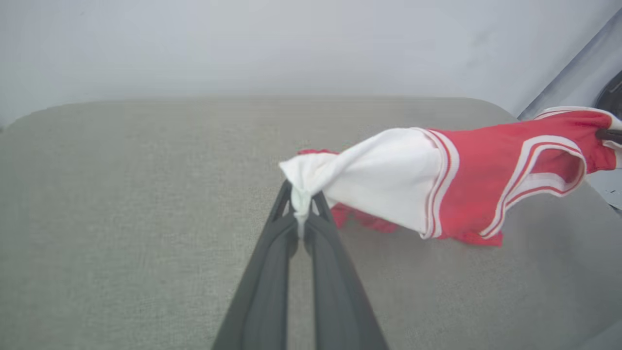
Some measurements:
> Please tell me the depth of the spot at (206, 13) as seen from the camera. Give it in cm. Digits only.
51.1
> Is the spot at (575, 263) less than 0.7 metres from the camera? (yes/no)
Yes
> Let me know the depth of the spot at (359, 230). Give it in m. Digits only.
0.306
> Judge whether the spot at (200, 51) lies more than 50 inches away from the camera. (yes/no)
No
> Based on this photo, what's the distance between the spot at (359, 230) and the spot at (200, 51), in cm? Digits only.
54.6
